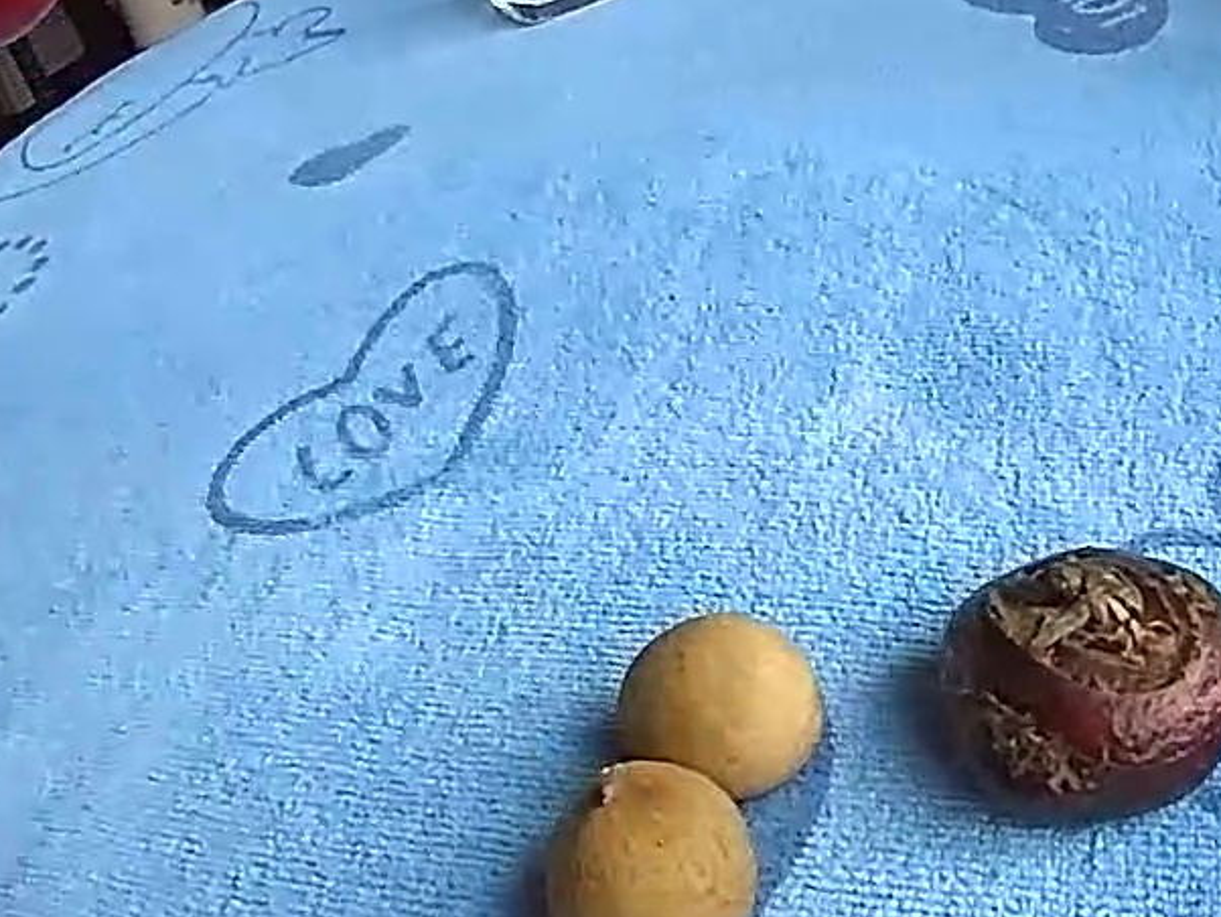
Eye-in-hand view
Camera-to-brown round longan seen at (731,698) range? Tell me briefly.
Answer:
Around 158 mm.
